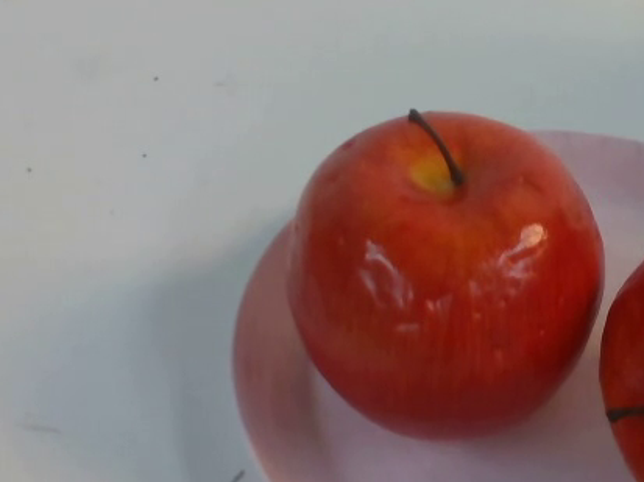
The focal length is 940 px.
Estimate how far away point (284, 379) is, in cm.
25.5
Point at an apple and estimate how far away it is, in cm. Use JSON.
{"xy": [445, 259], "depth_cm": 20.7}
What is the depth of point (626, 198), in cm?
31.6
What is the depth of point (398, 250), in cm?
20.8
